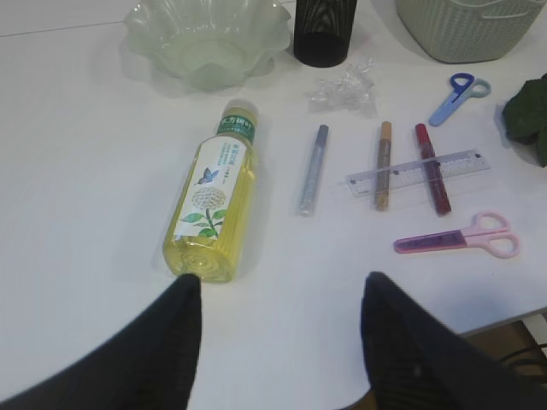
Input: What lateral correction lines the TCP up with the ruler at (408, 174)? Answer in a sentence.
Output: The left-right offset of the ruler at (408, 174) with respect to the end effector is 143 mm right.
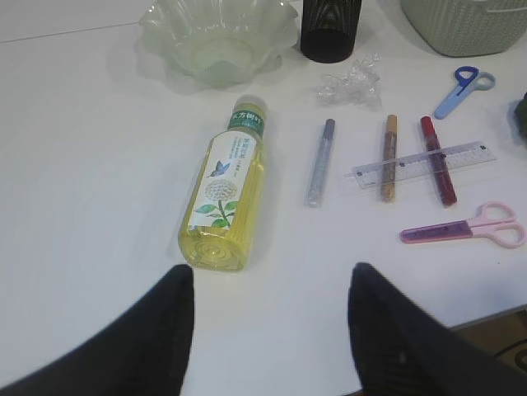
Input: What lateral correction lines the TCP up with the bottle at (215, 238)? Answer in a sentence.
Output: The left-right offset of the bottle at (215, 238) with respect to the end effector is 45 mm left.
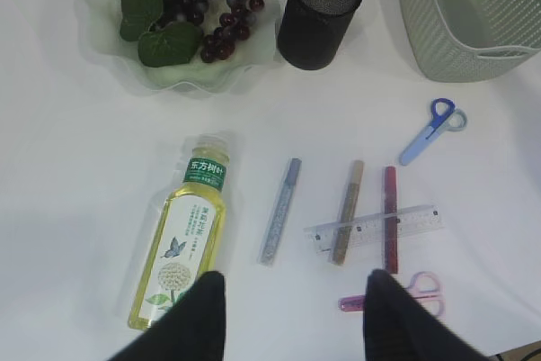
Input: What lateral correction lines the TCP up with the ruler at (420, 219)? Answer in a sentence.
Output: The left-right offset of the ruler at (420, 219) with respect to the end effector is 153 mm right.
